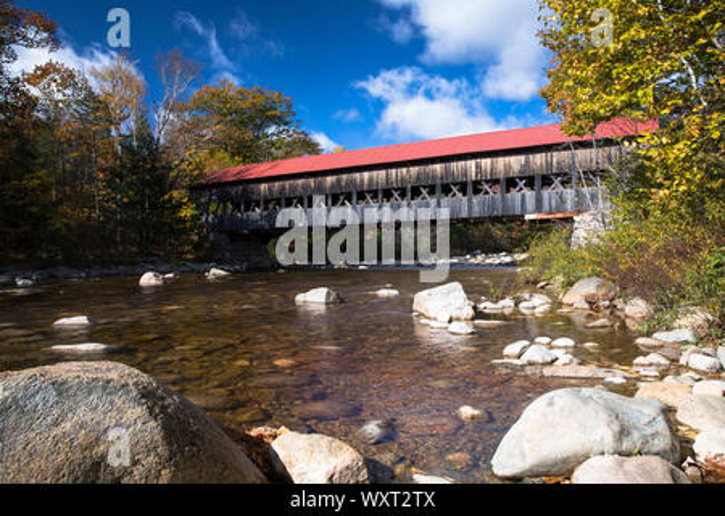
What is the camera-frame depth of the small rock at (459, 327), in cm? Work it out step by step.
Edge pixels: (447, 327), (475, 329)
Actual size parallel to the image plane ≈ 36.1 cm
Size in pixels = √((475 − 447)² + (329 − 327)²) = 28 px
Focal length ≈ 420 px
Depth = focal length × actual size ÷ size in pixels = 420 × 36.1 ÷ 28 = 541.5 cm
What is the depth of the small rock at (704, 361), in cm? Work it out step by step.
Edge pixels: (687, 360), (721, 366)
Actual size parallel to the image plane ≈ 28.7 cm
Size in pixels = √((721 − 687)² + (366 − 360)²) = 35 px
Depth = focal length × actual size ÷ size in pixels = 420 × 28.7 ÷ 35 = 344.4 cm
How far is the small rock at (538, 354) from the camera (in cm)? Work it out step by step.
Edge pixels: (519, 357), (557, 357)
Actual size parallel to the image plane ≈ 35.9 cm
Size in pixels = 557 − 519 = 38 px
Depth = focal length × actual size ÷ size in pixels = 420 × 35.9 ÷ 38 = 396.8 cm
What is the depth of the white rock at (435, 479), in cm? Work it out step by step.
Edge pixels: (411, 477), (453, 482)
Actual size parallel to the image plane ≈ 20.1 cm
Size in pixels = √((453 − 411)² + (482 − 477)²) = 42 px
Depth = focal length × actual size ÷ size in pixels = 420 × 20.1 ÷ 42 = 201.0 cm
